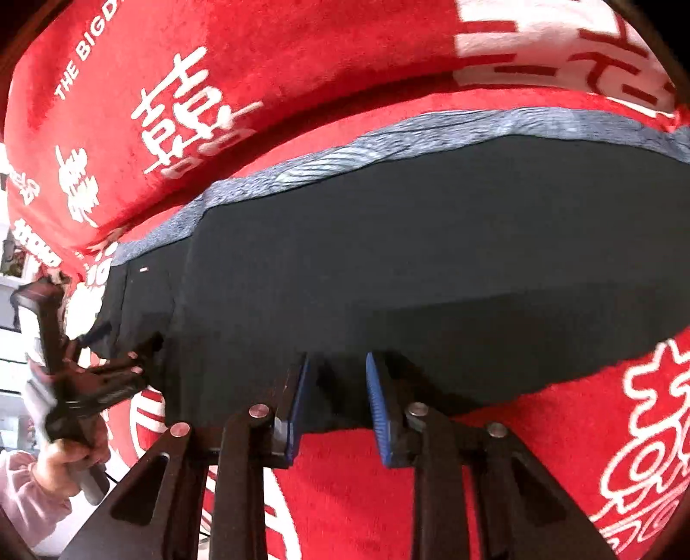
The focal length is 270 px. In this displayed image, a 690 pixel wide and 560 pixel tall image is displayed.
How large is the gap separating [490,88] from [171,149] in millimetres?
336

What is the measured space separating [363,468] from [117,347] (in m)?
0.372

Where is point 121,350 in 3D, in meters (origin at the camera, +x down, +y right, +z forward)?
(0.082, -0.304, 0.277)

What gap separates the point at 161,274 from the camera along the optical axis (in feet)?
0.902

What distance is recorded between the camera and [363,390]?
13.2cm

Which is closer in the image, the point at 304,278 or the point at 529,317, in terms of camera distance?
the point at 529,317

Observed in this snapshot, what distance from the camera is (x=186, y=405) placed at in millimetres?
187

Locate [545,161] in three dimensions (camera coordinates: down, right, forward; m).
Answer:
(-0.085, 0.135, 0.118)

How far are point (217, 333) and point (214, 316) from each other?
15mm

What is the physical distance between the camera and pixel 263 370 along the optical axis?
16.0cm

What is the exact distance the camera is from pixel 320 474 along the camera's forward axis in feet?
0.427

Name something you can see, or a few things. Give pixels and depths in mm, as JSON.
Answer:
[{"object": "red blanket", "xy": [301, 64], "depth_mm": 156}]

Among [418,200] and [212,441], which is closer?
[212,441]

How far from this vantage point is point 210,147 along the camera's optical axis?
0.769 feet

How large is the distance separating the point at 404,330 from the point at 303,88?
0.677ft

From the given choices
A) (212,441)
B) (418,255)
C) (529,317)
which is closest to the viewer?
(212,441)

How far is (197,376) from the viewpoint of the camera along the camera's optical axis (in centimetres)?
18.8

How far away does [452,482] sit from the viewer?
4.5 centimetres
